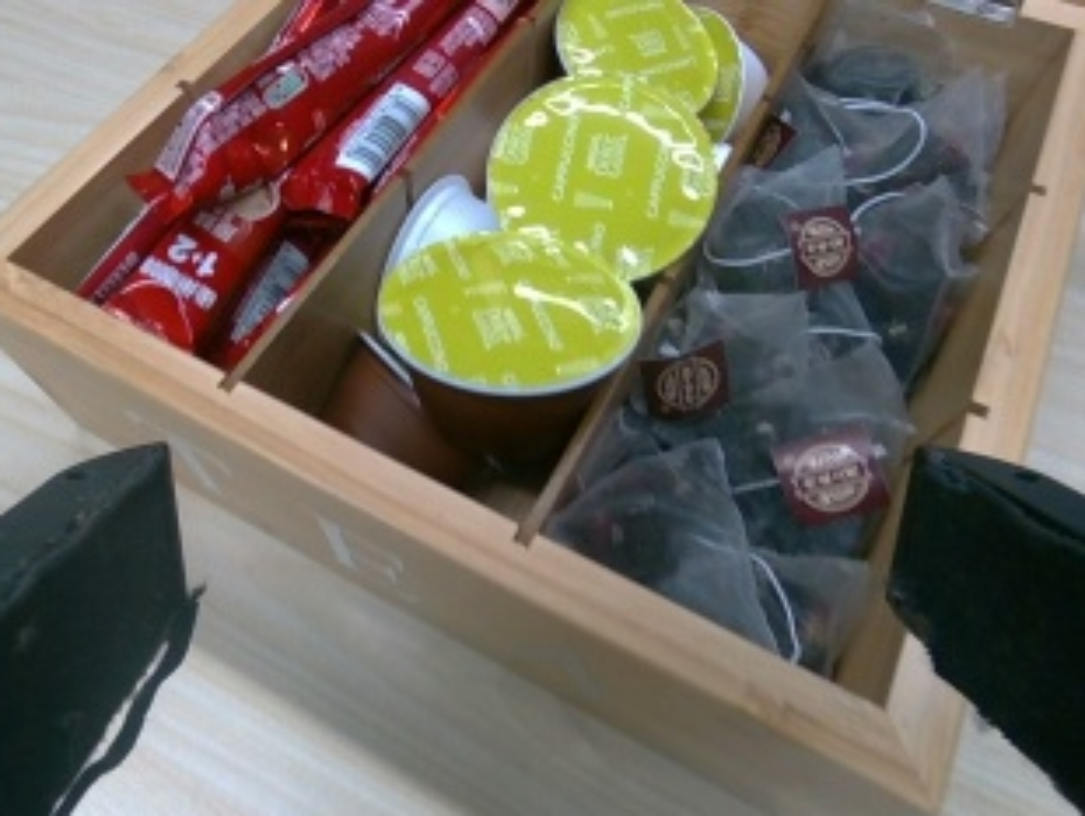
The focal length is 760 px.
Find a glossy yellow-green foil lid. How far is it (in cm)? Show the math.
Location: (509, 313)
Edges: (379, 313), (638, 313)
Size in pixels = 638 - 379 = 259 px
True size ≈ 5.2 cm
Depth = focal length * true size / size in pixels = 760 * 5.2 / 259 = 15.3 cm
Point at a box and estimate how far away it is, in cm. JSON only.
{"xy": [838, 747], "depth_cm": 12.7}
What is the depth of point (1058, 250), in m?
0.177
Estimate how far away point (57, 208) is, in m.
0.186
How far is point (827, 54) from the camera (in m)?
0.229
